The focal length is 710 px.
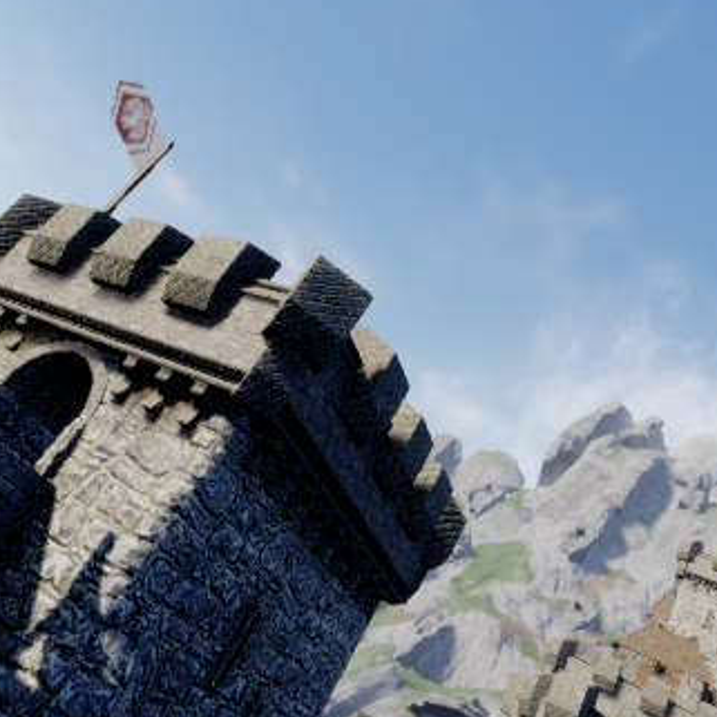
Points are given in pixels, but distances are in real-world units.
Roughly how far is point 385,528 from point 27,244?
11.9m

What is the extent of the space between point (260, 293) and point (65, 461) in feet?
16.6

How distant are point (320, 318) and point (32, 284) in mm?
8245

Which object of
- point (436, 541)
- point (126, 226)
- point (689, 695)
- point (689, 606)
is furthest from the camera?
point (689, 606)

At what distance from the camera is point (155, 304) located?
601 inches

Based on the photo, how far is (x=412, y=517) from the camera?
18.7 meters

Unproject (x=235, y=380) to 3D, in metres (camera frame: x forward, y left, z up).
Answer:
(13.35, 2.36, -0.40)

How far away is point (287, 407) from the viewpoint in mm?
13460

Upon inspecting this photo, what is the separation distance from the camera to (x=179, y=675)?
44.6ft

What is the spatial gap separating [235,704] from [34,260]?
37.4 feet

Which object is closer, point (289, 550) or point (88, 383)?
point (289, 550)

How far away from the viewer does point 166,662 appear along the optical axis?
13161mm

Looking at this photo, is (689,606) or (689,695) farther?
(689,606)

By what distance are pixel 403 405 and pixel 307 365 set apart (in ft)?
15.8

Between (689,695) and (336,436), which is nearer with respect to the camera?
(336,436)

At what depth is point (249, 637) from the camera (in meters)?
15.1

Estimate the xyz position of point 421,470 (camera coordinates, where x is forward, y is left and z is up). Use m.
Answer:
(18.05, -1.48, -2.75)

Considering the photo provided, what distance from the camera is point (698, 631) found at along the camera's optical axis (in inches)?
2349

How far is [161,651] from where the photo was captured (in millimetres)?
12788

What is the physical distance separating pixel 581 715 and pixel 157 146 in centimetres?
2653

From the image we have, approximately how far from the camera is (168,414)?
545 inches

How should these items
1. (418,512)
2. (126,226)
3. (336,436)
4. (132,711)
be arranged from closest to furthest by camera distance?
(132,711)
(336,436)
(126,226)
(418,512)

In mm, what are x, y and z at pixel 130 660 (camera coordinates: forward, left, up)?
(11793, 3799, -4945)
